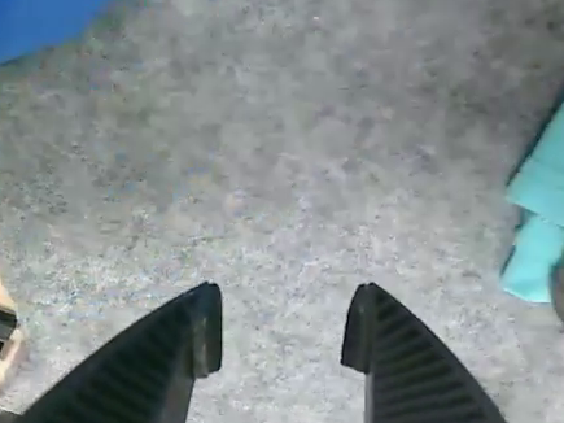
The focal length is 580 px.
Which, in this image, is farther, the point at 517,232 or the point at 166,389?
the point at 517,232

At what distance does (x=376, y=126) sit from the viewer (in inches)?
8.22

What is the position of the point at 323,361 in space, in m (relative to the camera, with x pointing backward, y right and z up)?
(-0.249, 0.017, -0.063)

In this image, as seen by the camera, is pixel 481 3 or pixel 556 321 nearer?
pixel 481 3

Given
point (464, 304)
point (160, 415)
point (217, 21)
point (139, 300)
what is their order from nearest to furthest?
point (160, 415) < point (217, 21) < point (139, 300) < point (464, 304)

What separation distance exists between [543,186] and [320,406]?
13.0 cm

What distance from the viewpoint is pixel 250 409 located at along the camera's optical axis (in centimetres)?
25.1

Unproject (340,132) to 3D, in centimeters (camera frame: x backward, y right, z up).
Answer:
(-20.6, 2.1, 2.8)

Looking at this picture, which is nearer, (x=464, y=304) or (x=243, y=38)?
(x=243, y=38)

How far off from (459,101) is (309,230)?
0.07 metres

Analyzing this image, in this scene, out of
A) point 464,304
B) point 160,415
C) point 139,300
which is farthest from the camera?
point 464,304

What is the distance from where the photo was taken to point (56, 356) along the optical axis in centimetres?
21.8

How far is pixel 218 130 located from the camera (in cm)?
19.6

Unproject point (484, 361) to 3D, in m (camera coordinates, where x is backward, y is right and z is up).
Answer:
(-0.270, 0.092, -0.068)

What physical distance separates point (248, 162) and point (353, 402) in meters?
0.13

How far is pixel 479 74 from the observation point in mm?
209

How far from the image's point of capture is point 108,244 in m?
0.20

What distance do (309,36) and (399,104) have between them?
0.04 meters

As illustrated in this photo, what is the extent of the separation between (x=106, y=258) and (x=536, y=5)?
17.3 centimetres

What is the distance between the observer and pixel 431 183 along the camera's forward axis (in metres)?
0.22

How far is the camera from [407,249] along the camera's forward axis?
0.23 meters

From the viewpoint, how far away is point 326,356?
0.25 metres

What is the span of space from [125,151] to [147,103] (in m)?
0.02
